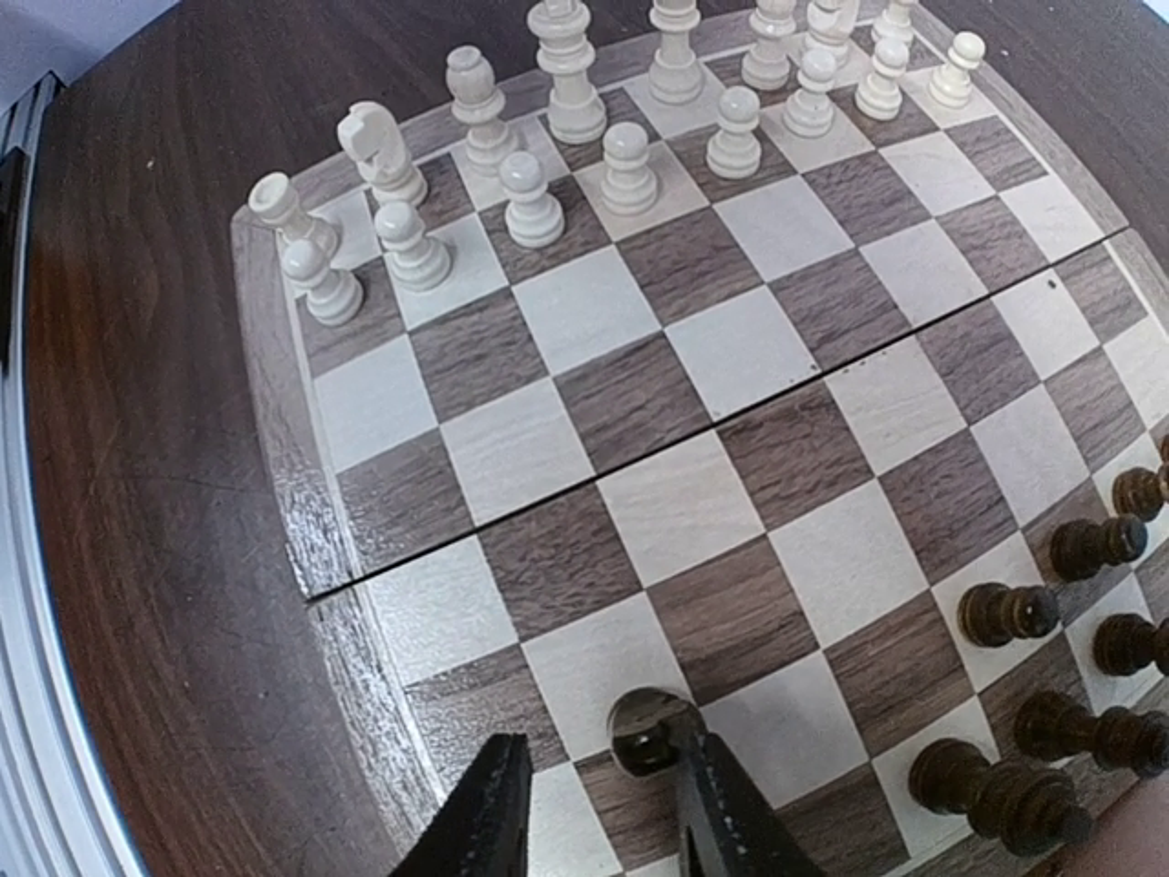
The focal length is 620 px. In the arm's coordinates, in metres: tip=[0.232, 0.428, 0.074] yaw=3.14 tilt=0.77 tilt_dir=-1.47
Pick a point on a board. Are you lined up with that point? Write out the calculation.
Board: at (707, 448)
Going straight down, the gripper lands at: (610, 753)
Gap right in the image ≈ 0.023 m
Gap up in the image ≈ 0.065 m
Image right, in the arm's axes = (cos(yaw), sin(yaw)) = (cos(3.14), sin(3.14)) = (-1.000, 0.002)
Image up, in the arm's axes = (-sin(yaw), cos(yaw)) = (-0.002, -1.000)
Move = gap right × image right + gap up × image up = 0.023 × (-1.000, 0.002) + 0.065 × (-0.002, -1.000) = (-0.023, -0.065) m
Target = tip + move = (0.232, 0.428) + (-0.023, -0.065) = (0.209, 0.363) m
Length of the move = √((-0.023)² + (-0.065)²) = 0.069 m
Lined up (within 0.02 m)? 0.069 ≥ 0.02, so no
